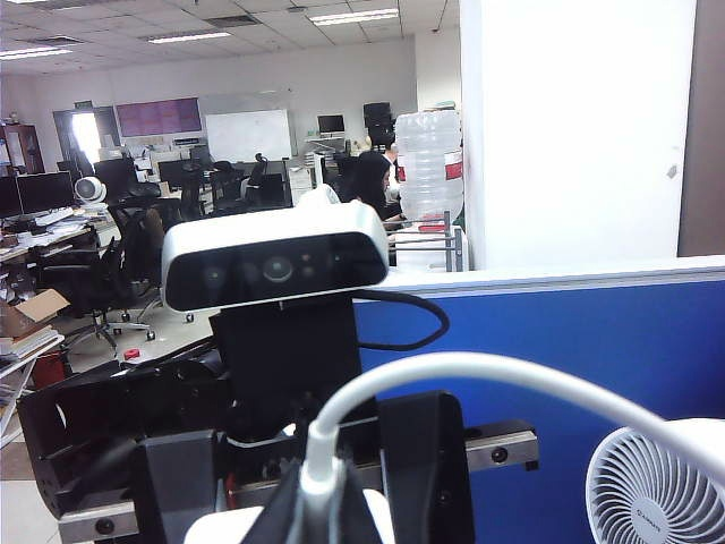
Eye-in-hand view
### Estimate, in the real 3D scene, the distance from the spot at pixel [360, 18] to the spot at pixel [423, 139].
About 14.1 feet.

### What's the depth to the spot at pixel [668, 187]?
About 5.2 feet.

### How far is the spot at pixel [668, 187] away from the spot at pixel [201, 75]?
About 19.0 feet.

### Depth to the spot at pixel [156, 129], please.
About 20.3 feet.

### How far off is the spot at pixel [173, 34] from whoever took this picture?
About 19.7 feet.

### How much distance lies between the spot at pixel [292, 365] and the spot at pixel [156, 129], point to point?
About 22.1 feet.

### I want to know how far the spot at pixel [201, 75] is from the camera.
About 20.2 feet.

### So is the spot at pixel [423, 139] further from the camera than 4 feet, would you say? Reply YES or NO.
YES.

